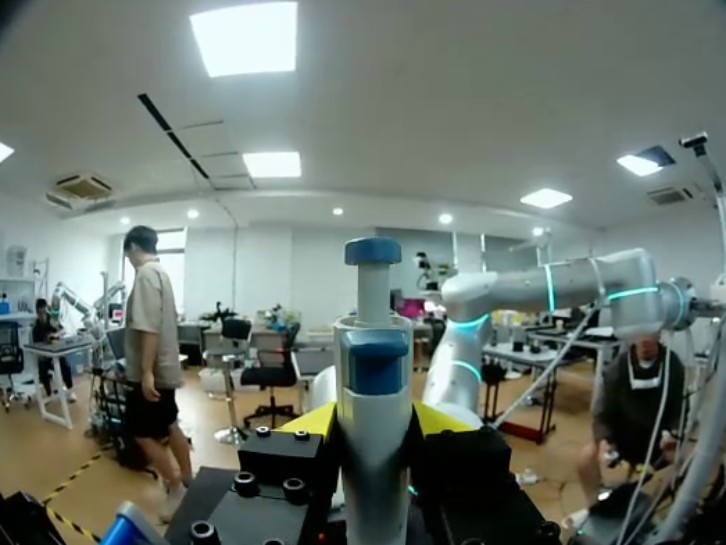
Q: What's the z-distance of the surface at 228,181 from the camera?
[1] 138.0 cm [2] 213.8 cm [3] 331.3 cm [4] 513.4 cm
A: [3] 331.3 cm
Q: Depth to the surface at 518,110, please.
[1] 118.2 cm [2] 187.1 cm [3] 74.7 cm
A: [2] 187.1 cm
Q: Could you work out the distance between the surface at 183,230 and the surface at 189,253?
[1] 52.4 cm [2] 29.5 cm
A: [1] 52.4 cm
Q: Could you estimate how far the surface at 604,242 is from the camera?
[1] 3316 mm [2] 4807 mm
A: [2] 4807 mm
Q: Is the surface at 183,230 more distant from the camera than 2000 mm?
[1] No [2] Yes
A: [2] Yes
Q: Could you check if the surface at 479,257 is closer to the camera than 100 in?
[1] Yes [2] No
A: [2] No
